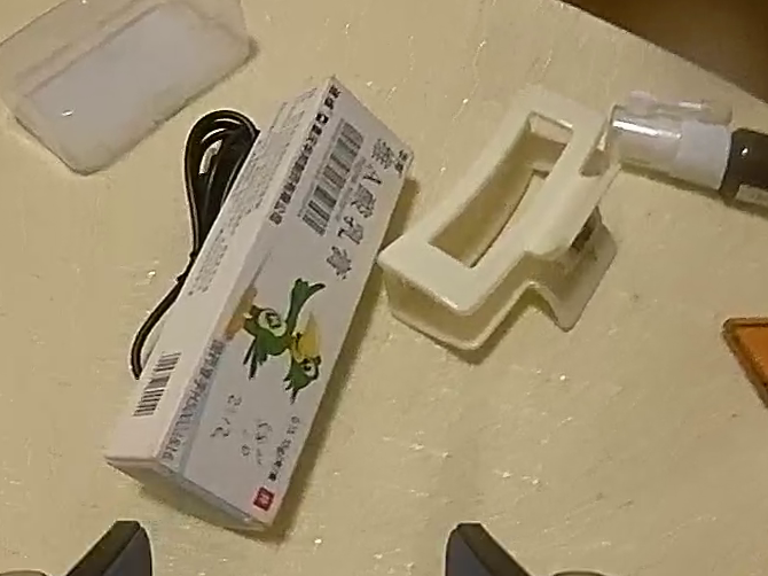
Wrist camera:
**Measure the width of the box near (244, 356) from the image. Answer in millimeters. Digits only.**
45

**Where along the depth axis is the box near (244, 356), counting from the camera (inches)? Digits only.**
8.3

